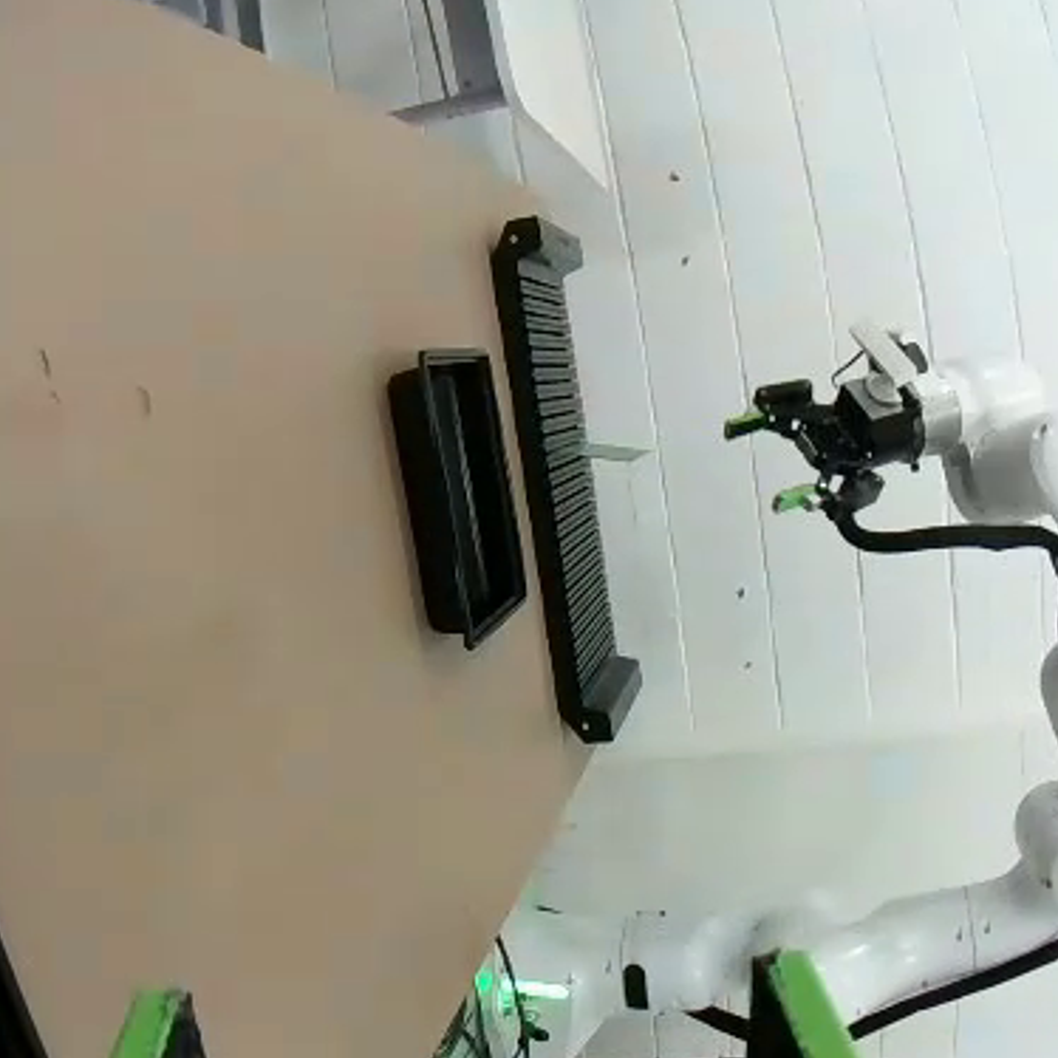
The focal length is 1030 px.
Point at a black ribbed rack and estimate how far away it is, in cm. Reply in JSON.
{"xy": [538, 253], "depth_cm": 85.1}
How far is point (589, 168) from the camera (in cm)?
134.0
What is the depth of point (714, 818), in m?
2.154
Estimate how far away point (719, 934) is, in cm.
108.3
